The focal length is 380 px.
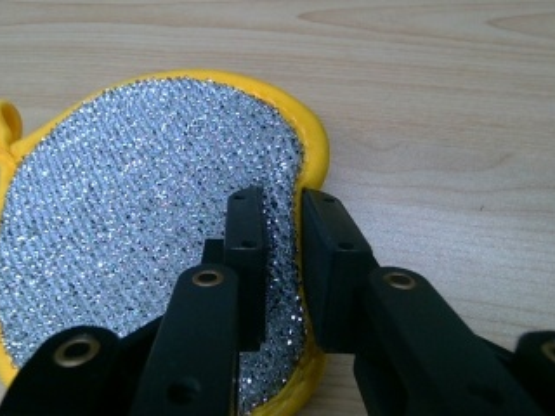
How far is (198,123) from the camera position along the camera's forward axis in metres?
0.11

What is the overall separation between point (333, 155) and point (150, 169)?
0.07m

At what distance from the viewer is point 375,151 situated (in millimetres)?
139

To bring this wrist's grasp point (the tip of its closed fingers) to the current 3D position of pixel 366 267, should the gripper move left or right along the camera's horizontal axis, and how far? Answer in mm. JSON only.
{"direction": "right", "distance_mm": 17}

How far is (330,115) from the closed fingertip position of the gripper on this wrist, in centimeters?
5.8

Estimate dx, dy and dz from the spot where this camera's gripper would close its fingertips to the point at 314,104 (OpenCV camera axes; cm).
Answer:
(1.4, -4.7, 3.7)

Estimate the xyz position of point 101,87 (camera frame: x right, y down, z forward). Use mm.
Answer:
(-80, -55, 165)

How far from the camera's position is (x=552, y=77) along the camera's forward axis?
144 mm

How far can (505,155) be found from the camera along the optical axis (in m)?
0.13

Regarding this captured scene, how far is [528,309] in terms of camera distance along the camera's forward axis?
114 mm

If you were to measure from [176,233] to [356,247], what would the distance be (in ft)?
0.16

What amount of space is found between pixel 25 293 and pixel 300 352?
7.1 centimetres

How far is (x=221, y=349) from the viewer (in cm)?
5.3

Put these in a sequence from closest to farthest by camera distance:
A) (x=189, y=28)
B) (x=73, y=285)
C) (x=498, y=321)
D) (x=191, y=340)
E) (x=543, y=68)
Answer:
(x=191, y=340) → (x=73, y=285) → (x=498, y=321) → (x=543, y=68) → (x=189, y=28)

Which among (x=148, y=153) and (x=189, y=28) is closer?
(x=148, y=153)

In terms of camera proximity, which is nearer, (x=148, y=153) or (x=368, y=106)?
(x=148, y=153)

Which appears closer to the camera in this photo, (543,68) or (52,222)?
(52,222)

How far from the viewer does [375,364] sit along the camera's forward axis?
7.0 centimetres

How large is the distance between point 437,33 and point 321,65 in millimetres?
48

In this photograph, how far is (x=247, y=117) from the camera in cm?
11.2

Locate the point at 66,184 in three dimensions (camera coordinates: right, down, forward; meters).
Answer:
(-0.061, -0.007, 0.104)

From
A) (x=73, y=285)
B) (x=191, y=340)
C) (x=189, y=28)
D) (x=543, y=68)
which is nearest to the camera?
(x=191, y=340)

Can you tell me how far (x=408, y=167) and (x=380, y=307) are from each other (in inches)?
3.18

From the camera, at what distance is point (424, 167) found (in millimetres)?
135

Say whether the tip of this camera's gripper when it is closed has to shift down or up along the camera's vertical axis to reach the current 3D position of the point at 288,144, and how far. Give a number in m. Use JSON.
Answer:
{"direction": "up", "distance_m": 0.024}

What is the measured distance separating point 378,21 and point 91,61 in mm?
132

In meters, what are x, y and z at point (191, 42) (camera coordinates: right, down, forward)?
(-0.039, -0.076, 0.169)
